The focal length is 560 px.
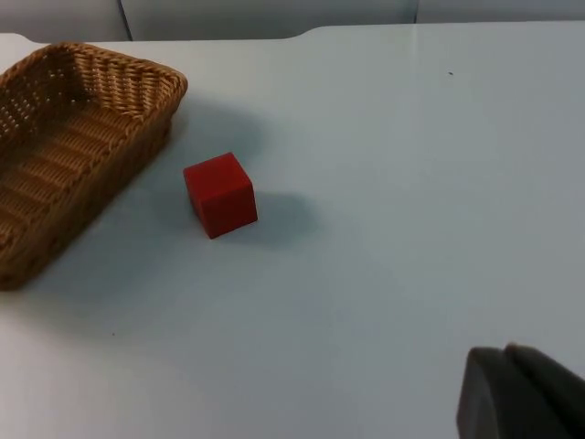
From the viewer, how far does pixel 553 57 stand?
0.678 m

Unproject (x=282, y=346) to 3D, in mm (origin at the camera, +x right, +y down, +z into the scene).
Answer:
(-7, 86, 434)

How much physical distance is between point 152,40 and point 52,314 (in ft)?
1.636

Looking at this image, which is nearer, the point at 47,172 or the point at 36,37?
the point at 47,172

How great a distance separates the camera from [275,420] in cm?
39.5

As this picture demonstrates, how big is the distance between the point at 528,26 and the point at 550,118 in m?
0.192

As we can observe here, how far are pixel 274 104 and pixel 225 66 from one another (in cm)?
10.5

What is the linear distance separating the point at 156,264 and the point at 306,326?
0.149 metres

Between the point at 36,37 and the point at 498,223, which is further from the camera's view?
the point at 36,37

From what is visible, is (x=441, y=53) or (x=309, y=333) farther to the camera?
(x=441, y=53)

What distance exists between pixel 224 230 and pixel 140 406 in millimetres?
172

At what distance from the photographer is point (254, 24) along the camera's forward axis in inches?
30.97

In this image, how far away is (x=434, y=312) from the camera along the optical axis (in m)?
0.447

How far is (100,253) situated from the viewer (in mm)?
508

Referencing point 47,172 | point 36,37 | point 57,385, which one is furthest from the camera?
point 36,37

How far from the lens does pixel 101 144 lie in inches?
23.75

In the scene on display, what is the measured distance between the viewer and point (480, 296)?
0.456 m

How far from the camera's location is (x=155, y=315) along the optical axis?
1.510ft

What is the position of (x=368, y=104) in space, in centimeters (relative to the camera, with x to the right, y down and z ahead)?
(8.8, -14.9, 63.6)

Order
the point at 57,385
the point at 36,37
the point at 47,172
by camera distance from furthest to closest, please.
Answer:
the point at 36,37
the point at 47,172
the point at 57,385

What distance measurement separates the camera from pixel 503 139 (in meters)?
0.584

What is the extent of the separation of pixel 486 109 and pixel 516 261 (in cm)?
21.6

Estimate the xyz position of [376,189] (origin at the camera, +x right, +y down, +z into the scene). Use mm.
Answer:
(83, -45, 544)
